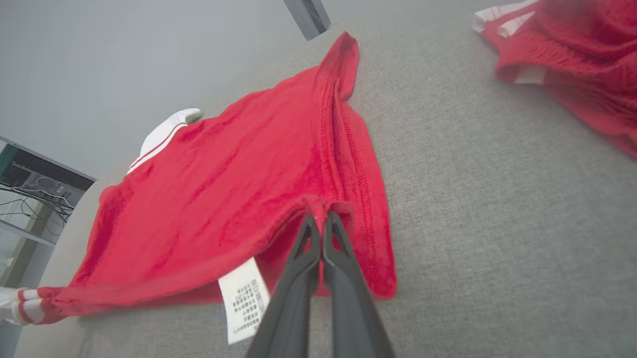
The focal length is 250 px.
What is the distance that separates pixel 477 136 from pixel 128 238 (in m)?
0.386

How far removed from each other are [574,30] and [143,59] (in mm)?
793

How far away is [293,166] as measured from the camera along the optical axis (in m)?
0.215

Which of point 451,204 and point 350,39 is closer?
point 451,204

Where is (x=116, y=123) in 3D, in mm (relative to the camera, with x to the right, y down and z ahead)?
(-626, -237, 747)

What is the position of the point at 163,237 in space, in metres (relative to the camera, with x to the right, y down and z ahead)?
(-0.168, 0.042, 0.265)

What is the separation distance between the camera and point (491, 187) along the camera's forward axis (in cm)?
14.1

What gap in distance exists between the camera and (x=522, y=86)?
15.7 cm

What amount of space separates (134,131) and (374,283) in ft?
3.053

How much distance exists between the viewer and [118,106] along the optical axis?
2.293 feet

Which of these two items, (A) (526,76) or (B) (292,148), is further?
(B) (292,148)

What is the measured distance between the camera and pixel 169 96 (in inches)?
27.15

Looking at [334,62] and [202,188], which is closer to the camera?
[334,62]

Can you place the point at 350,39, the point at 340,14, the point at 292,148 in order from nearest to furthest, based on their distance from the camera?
the point at 292,148 → the point at 350,39 → the point at 340,14

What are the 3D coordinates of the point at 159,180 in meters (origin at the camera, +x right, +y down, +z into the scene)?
(-0.216, -0.026, 0.334)

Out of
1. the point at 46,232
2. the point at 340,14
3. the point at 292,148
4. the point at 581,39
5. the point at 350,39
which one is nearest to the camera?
the point at 581,39

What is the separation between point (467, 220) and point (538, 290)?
0.046m

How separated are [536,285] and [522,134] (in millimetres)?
88

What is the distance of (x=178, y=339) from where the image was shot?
20.8cm

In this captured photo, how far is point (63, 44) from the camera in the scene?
0.545 metres

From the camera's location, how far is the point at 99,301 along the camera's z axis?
24.6 cm

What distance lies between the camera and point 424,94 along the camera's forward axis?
19.0 centimetres

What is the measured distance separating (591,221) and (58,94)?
1.049 metres
